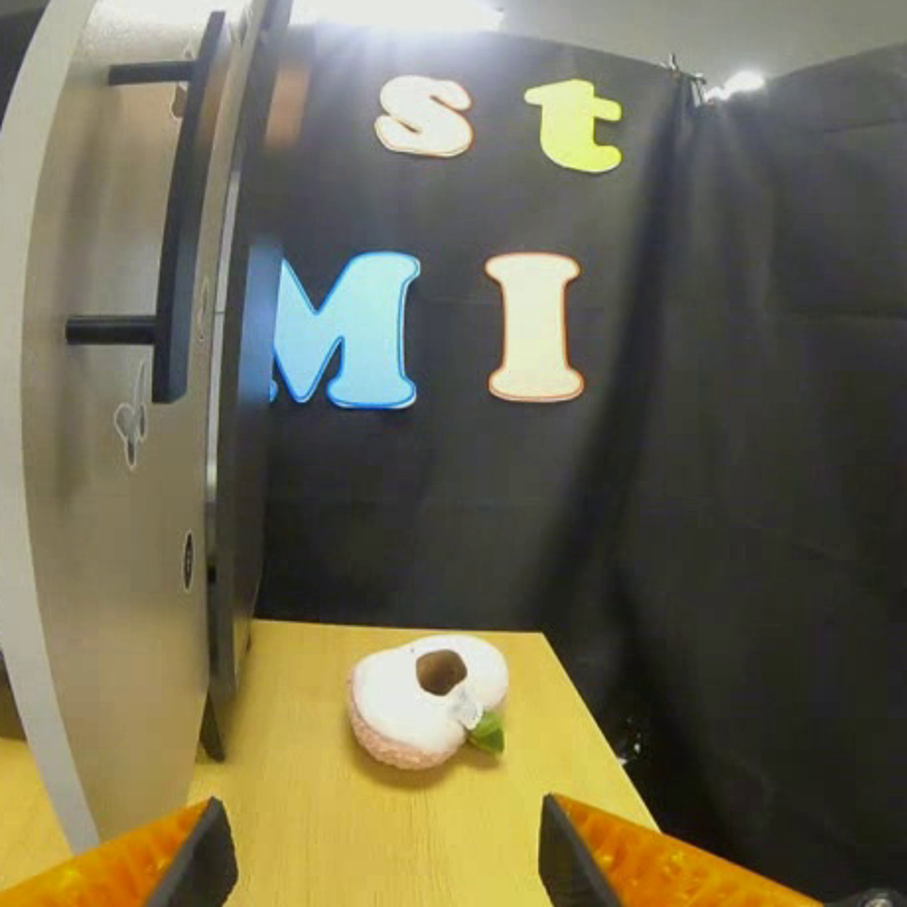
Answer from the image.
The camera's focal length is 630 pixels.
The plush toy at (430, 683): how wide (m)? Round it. 0.14 metres
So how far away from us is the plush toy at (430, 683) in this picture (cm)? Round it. 60 centimetres
